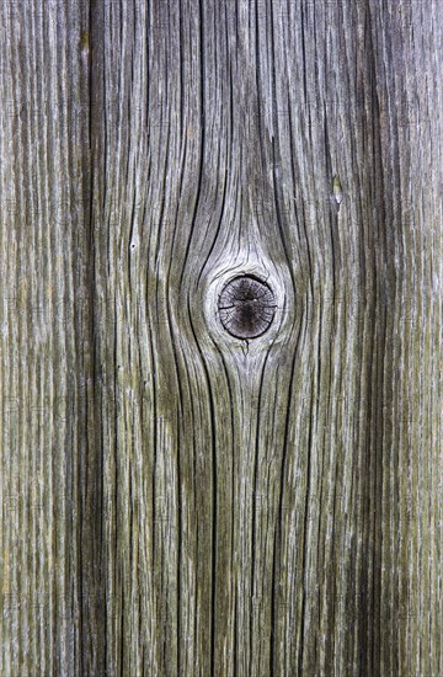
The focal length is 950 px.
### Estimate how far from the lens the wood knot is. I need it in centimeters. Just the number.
35.3

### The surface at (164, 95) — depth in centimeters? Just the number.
35.8

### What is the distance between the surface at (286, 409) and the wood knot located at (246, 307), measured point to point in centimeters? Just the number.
4.2

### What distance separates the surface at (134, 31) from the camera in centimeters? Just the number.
35.9

